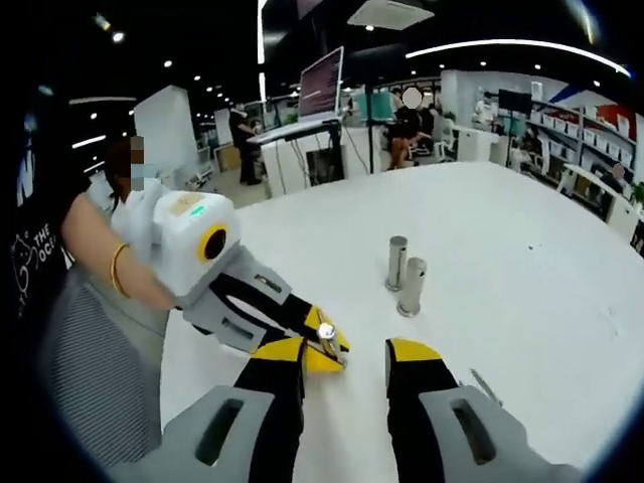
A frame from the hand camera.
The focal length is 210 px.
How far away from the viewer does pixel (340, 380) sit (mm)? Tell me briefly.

162 mm, roughly.

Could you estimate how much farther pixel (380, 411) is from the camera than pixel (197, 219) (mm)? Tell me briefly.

Pixel (380, 411) is farther by 30 mm.

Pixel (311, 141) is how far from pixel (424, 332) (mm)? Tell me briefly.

Approximately 2016 mm.

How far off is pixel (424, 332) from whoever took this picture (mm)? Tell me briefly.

Depth: 190 mm.

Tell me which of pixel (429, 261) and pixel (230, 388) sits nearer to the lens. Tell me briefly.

The nearer one is pixel (230, 388).

